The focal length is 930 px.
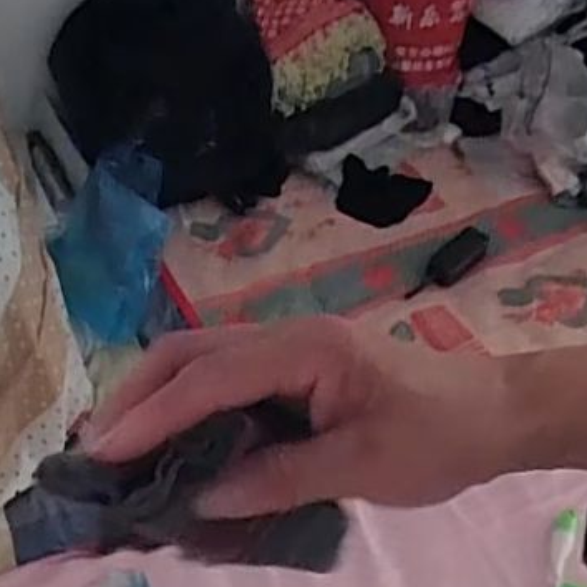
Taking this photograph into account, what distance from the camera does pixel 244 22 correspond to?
182.4cm

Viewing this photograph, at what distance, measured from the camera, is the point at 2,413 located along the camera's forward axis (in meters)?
1.328

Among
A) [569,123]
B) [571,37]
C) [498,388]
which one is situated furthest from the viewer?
[571,37]

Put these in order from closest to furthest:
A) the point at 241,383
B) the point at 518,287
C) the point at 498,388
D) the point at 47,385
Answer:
1. the point at 241,383
2. the point at 498,388
3. the point at 47,385
4. the point at 518,287

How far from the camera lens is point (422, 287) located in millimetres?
1853

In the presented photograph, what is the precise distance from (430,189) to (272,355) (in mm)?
1779

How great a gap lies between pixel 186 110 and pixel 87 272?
0.412 m

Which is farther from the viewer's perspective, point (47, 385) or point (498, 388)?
point (47, 385)

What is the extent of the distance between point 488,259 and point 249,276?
488mm

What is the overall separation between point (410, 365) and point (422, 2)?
5.900 ft

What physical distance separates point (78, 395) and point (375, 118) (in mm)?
961

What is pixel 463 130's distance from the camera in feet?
6.999

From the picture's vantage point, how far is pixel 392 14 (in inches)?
78.03

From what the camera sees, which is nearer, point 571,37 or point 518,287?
point 518,287

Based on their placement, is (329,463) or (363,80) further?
(363,80)

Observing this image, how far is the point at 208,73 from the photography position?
1791 mm

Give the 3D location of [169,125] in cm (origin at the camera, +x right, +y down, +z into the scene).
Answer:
(-23.7, -31.9, 177.5)

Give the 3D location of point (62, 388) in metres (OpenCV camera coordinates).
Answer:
(-0.352, 0.145, 1.380)

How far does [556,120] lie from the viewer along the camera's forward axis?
80.67 inches

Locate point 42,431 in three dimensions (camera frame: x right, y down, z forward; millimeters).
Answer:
(-383, 211, 1375)

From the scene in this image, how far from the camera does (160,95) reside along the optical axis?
1.742 m

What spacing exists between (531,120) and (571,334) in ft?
1.737

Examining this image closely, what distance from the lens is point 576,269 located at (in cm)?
192.0
